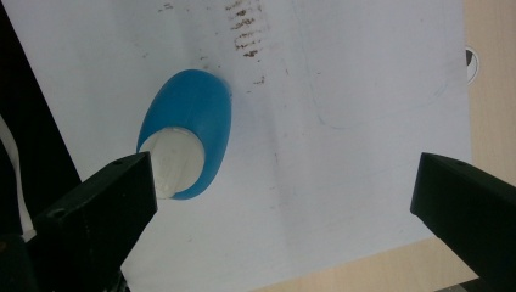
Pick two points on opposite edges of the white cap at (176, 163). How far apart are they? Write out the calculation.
True span: about 3.3 cm
Opposite edges: (164, 128), (186, 189)
Apparent span = sqrt((186 - 164)^2 + (189 - 128)^2) = 65 px
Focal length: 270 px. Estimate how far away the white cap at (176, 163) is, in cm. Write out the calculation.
Distance = focal length * true span / apparent span = 270 * 3.3 / 65 = 13.7 cm
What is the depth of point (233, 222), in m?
0.35
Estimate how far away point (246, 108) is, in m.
0.32
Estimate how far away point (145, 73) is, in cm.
30.0
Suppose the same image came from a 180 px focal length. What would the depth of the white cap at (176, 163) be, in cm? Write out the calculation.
Distance = focal length * true span / apparent span = 180 * 3.3 / 65 = 9.1 cm
